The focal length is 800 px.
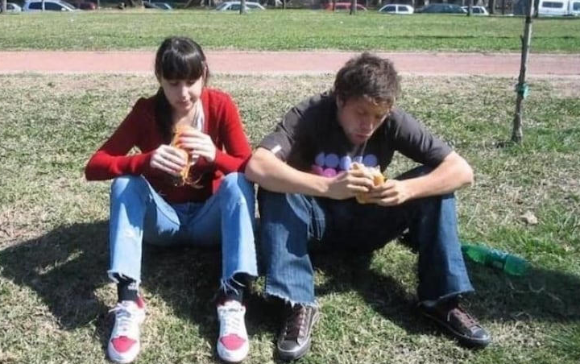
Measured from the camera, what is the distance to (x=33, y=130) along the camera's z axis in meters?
5.87

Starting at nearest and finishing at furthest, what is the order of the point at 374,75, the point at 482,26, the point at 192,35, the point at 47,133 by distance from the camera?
the point at 374,75 → the point at 47,133 → the point at 192,35 → the point at 482,26

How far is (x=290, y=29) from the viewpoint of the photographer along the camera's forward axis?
2112 cm

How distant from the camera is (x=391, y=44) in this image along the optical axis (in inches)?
587

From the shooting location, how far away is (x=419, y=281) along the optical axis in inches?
124

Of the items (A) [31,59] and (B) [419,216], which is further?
(A) [31,59]

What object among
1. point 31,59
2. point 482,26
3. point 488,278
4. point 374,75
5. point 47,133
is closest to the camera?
point 374,75

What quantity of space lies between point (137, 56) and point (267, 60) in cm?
200

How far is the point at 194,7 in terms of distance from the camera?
155ft

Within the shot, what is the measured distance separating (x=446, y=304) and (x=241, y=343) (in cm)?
80

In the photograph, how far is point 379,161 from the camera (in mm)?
3246

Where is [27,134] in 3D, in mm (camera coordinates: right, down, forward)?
(-1887, -345, 5740)

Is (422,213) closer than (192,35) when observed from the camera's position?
Yes

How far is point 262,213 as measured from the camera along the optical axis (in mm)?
3038

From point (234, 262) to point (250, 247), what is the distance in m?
0.09

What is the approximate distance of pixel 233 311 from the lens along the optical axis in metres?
2.98

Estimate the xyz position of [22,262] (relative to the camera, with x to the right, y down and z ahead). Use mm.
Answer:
(-1196, 362, 3567)

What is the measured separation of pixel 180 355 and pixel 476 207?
2074 mm

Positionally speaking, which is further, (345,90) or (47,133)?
(47,133)

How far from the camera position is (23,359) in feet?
9.52

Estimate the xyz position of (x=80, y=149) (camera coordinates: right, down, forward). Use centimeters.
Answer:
(-141, -22, 539)

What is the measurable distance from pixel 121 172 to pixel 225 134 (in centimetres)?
46

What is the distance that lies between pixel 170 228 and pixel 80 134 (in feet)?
9.18
